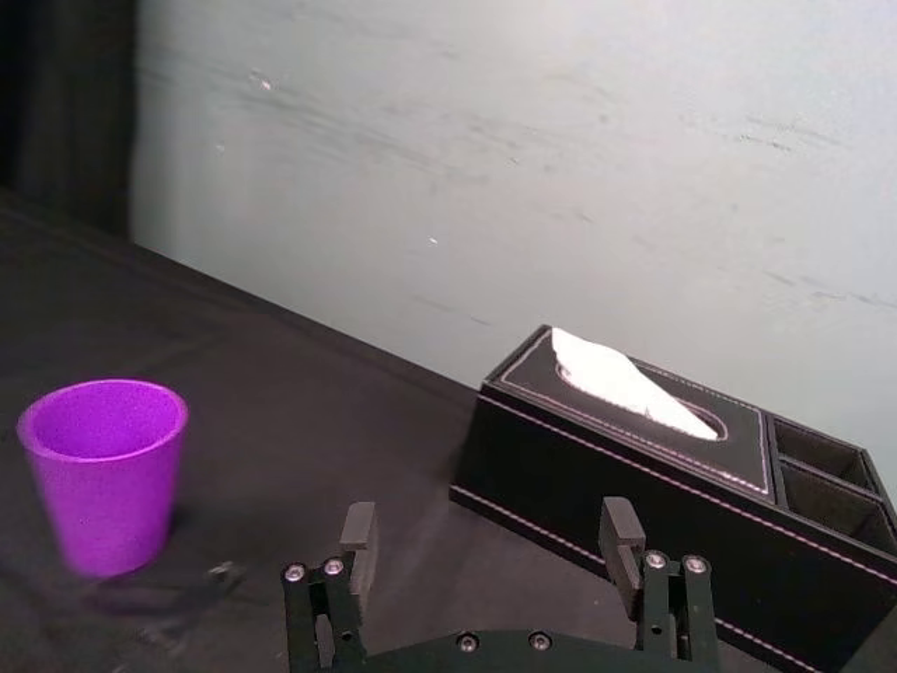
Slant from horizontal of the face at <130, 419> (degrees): 82
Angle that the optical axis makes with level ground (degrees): 25
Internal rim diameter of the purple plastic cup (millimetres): 59
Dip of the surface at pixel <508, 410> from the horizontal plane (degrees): 89
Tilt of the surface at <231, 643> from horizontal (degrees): 0
